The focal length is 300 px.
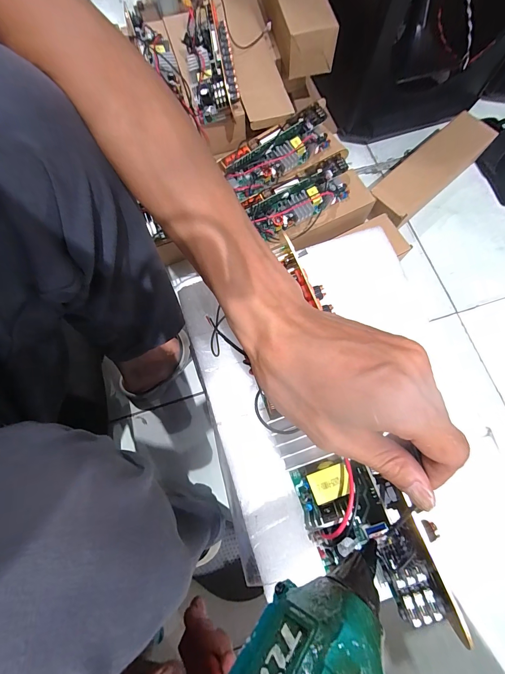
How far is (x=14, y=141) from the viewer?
0.414 feet

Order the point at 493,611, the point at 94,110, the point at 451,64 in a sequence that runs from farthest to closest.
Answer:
the point at 451,64 → the point at 493,611 → the point at 94,110

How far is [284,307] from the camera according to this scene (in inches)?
6.76

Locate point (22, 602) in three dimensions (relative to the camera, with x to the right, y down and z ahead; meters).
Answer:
(-0.065, 0.075, 0.083)

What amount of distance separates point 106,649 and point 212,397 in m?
0.17

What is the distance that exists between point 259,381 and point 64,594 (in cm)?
11.5

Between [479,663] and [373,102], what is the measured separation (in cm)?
105.8

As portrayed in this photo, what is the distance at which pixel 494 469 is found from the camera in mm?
531

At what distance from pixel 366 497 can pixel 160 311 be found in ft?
0.90

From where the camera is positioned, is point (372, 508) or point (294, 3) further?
point (294, 3)

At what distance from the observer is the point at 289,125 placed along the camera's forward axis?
1.877ft

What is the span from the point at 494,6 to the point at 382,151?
272mm

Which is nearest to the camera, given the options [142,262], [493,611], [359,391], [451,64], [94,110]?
[359,391]

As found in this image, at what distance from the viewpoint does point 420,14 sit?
611 mm

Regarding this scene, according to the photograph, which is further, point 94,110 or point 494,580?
point 494,580

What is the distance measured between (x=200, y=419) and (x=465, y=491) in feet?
1.63

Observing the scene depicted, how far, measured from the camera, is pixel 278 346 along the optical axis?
0.521ft

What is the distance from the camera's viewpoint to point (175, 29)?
2.050ft

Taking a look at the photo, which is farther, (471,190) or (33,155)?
(471,190)

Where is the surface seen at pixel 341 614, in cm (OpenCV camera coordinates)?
(4.3, 13.4, 14.2)

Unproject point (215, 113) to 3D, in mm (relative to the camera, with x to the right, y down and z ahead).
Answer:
(-68, -408, 539)

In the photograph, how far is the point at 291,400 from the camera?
0.16 m

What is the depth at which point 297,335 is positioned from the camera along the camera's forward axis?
159mm
